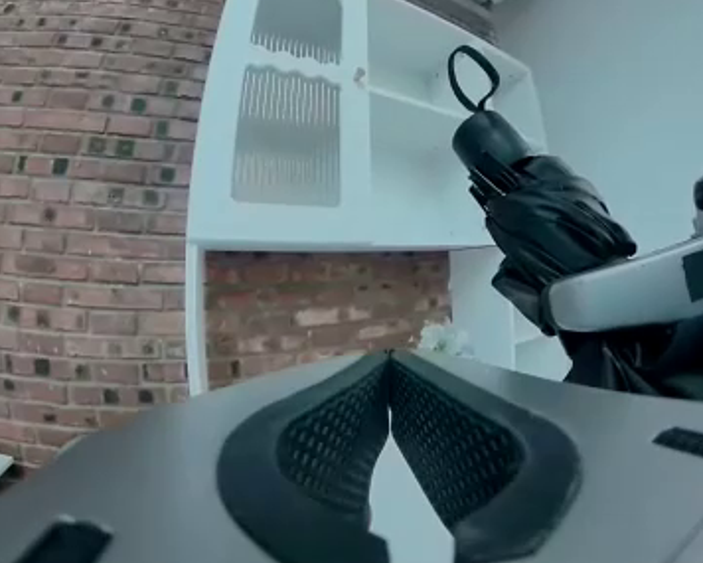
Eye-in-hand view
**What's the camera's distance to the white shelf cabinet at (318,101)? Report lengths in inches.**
Somewhere near 18.6 in.

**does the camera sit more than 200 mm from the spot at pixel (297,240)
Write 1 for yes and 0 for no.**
1

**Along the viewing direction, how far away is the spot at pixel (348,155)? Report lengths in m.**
I'd estimate 0.498 m.

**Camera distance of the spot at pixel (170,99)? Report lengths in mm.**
Maybe 622 mm.

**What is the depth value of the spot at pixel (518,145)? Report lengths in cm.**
14.8 cm, roughly.

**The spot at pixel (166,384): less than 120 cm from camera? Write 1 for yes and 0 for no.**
1

